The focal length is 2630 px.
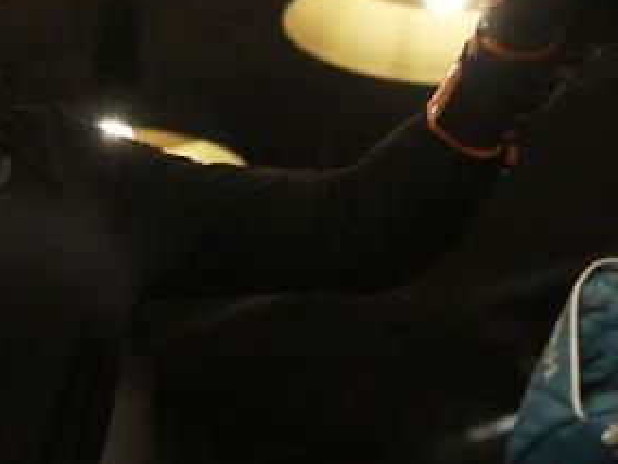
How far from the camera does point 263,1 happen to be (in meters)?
7.06

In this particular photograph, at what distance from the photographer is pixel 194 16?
23.5 ft

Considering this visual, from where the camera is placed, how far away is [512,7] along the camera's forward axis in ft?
7.95

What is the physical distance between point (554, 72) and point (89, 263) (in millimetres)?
488

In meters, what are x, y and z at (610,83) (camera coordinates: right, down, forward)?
(0.84, -0.41, 7.25)

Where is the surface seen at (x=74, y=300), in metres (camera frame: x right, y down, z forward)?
(-0.22, 0.06, 2.52)

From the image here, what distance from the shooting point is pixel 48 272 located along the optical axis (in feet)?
8.30

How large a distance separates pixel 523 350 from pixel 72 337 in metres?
6.16

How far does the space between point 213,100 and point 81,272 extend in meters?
5.24

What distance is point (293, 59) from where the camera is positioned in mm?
7428

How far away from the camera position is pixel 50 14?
23.8ft

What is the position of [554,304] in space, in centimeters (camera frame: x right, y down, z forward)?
(81, 24, 873)

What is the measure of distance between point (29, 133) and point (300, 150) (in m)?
5.20

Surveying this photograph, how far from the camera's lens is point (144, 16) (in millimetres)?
7178

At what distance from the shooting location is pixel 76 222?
2596mm

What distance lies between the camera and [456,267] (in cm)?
883
